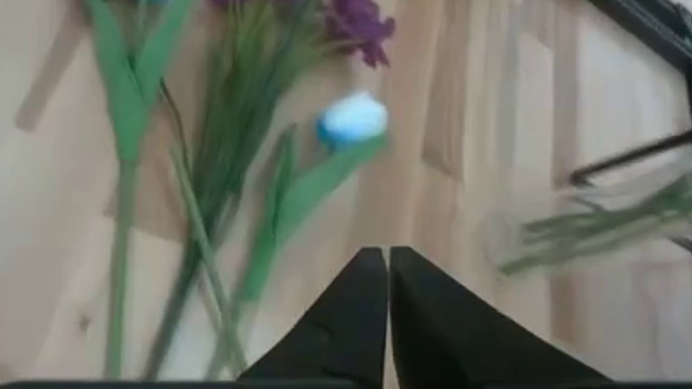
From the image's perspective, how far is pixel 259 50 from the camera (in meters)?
0.315

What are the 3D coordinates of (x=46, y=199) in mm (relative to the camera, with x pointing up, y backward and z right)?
(-2, -252, -139)

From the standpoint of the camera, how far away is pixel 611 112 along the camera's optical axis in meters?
0.536

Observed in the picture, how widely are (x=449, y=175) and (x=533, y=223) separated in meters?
0.072

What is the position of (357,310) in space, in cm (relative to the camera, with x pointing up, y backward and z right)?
(-1.6, -7.7, 0.2)

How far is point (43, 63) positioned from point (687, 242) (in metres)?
0.561

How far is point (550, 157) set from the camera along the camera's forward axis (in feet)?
1.519

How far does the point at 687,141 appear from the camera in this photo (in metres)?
0.396

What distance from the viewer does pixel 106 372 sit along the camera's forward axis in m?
0.245

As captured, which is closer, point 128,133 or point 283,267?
point 128,133

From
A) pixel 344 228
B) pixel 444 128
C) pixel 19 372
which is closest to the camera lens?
pixel 19 372

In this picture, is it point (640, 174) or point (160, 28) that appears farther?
point (640, 174)

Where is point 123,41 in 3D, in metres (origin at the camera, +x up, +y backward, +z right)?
(0.080, -0.283, -0.117)

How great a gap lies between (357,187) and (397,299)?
259 millimetres

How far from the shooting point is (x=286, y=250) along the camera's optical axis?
12.19 inches

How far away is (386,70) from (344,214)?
0.393 feet

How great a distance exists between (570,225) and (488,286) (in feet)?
0.222

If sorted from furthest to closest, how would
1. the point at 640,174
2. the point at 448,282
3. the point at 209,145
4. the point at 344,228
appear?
the point at 640,174 > the point at 344,228 > the point at 209,145 > the point at 448,282

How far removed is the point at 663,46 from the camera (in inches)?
24.55

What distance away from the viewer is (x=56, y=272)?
245 mm

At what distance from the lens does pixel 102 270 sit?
256 mm

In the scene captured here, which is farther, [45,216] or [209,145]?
[209,145]

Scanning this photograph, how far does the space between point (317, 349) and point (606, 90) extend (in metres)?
0.556
